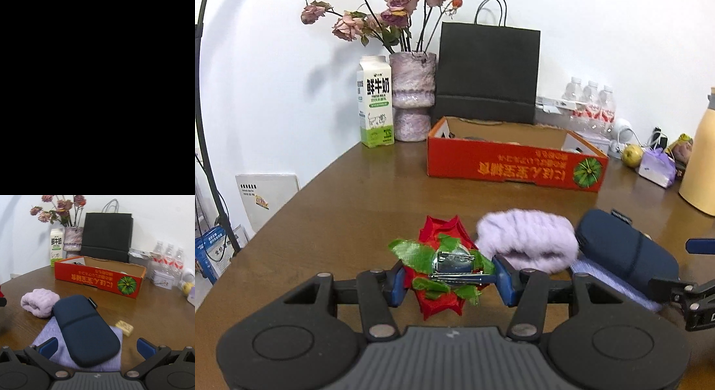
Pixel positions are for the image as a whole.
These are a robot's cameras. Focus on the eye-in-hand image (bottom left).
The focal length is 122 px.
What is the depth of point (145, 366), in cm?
6.2
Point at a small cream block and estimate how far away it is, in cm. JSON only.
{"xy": [124, 327], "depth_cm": 22.1}
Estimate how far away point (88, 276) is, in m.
0.388
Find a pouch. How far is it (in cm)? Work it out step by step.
Location: (84, 329)
Edge pixels: (63, 338), (105, 321)
Apparent size = √((105 - 63)² + (338 - 321)²) = 45 px
Real size ≈ 6.8 cm
Depth = focal length × real size / apparent size = 122 × 6.8 / 45 = 18.4 cm
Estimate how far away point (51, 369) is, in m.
0.058
